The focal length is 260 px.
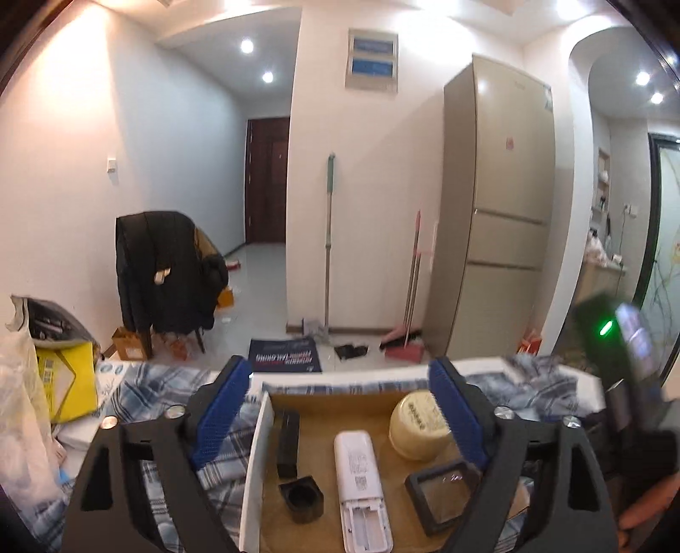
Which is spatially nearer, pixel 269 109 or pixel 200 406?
pixel 200 406

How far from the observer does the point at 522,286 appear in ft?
3.84

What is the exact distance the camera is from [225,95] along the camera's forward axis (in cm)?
255.7

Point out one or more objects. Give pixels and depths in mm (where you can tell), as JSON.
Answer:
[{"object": "remote", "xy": [359, 481], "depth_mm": 190}, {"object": "fridge", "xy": [502, 213], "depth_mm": 1036}, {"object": "yellow package", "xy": [64, 383]}]

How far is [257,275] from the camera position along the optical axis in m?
2.87

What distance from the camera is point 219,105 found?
248.2 cm

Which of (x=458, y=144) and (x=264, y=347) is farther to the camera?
(x=264, y=347)

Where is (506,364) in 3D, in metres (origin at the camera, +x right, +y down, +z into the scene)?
(0.301, 0.139, 0.388)

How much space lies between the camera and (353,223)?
5.052ft

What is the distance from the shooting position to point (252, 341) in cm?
165.0

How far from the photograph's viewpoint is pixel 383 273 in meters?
1.64

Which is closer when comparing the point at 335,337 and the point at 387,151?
the point at 387,151

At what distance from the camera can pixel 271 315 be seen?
204.0cm

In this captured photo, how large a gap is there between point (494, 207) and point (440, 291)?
24.21 inches

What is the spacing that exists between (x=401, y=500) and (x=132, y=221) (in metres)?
1.46

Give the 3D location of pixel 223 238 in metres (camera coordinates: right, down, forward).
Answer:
(-1.619, -0.679, 3.335)

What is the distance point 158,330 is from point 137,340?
0.25 m

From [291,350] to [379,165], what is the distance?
1.26 meters
